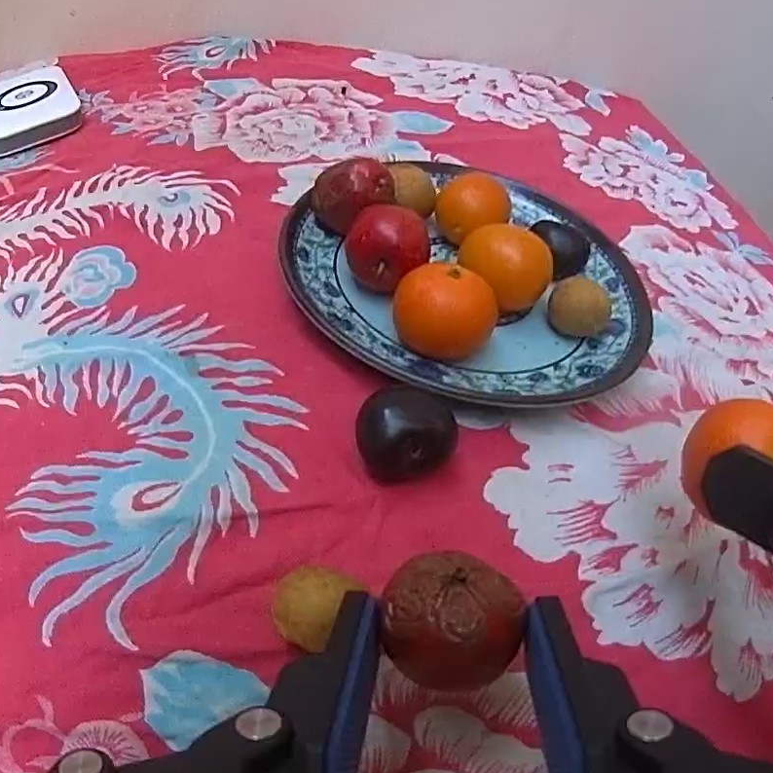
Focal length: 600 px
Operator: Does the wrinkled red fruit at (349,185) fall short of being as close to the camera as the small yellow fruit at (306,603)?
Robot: yes
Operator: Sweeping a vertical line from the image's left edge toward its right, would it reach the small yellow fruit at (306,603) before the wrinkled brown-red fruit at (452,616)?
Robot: yes
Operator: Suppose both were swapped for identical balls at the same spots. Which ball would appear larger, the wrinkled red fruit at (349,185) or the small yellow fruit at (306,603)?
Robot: the small yellow fruit
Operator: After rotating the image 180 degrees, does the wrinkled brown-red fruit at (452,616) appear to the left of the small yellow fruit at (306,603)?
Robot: yes
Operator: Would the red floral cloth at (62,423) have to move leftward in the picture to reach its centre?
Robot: no
